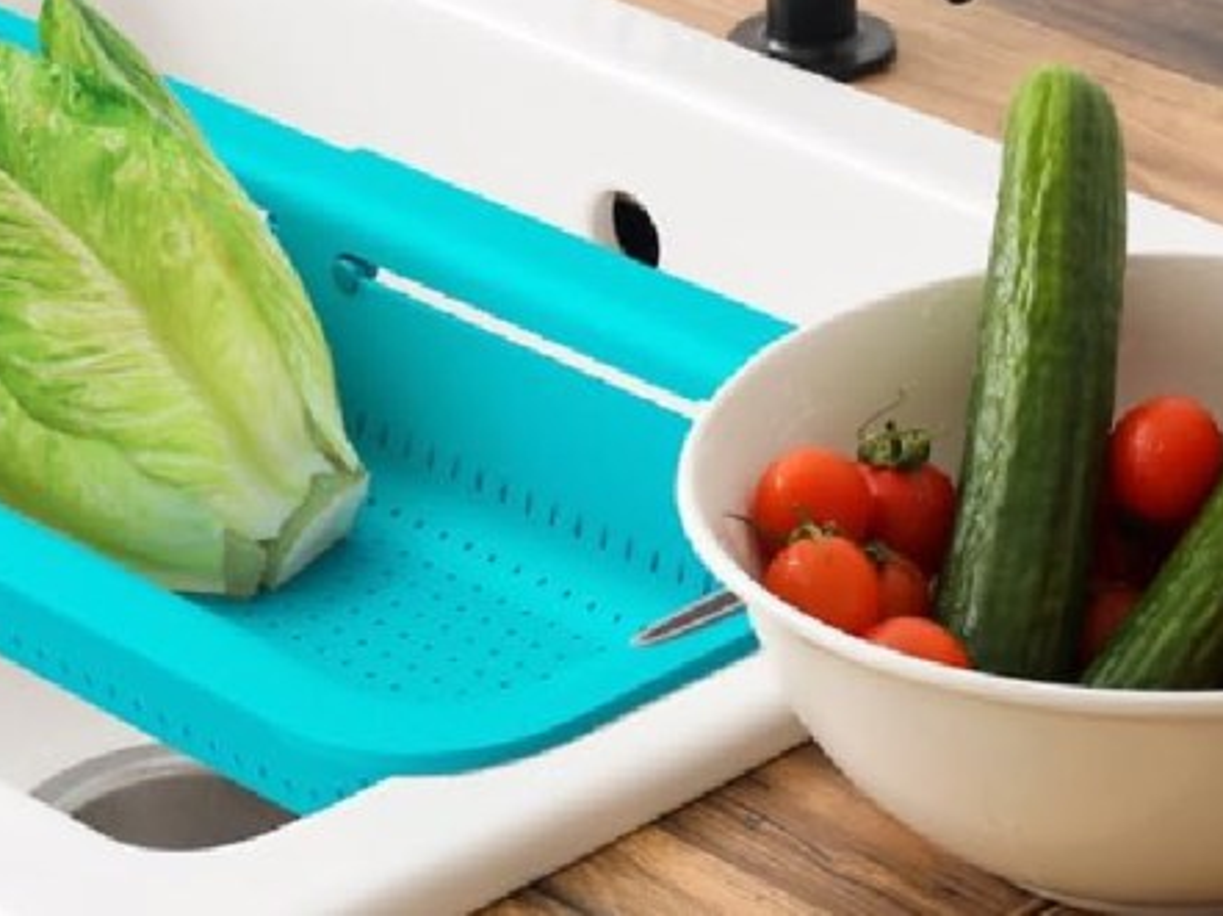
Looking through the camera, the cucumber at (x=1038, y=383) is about 1.59 m away.
